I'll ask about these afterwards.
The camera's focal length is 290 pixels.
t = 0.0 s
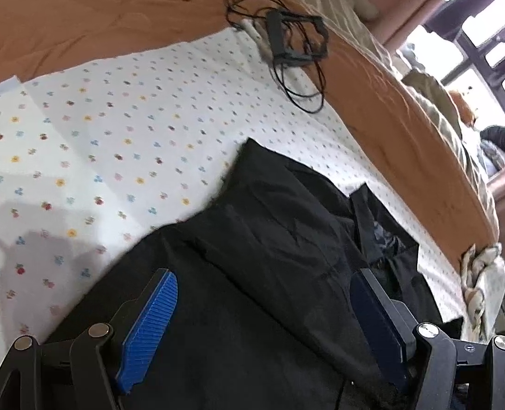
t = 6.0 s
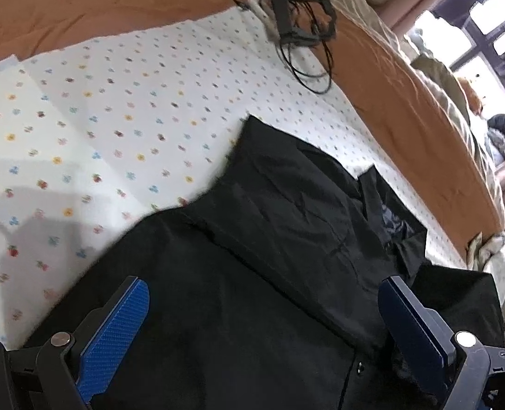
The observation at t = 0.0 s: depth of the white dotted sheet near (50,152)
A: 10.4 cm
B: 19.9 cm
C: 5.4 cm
B
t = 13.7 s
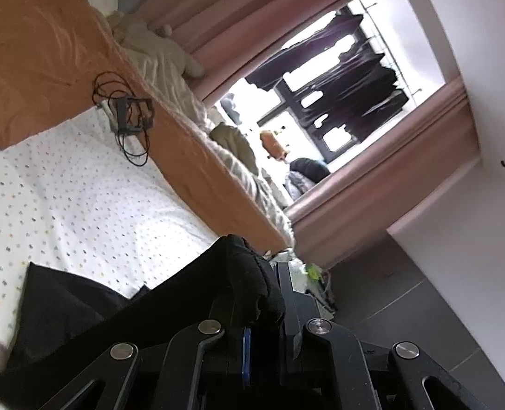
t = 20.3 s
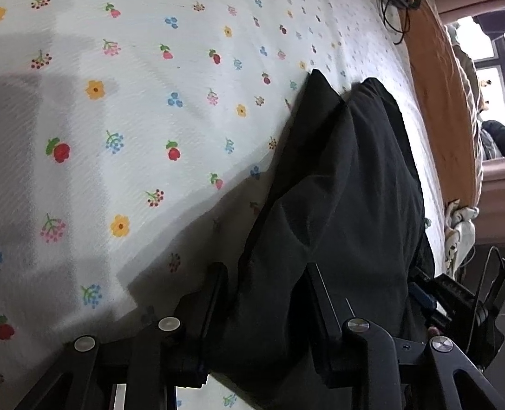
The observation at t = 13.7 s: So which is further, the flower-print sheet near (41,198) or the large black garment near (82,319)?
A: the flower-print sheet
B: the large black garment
A
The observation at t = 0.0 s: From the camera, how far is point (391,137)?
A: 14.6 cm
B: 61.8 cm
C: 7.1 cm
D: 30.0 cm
B
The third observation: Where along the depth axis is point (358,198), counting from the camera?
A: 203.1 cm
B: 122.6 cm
A
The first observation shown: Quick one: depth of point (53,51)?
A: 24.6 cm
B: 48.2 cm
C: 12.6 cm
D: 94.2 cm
A
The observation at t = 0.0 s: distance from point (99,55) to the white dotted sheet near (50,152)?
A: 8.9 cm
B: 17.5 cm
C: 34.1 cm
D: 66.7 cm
B
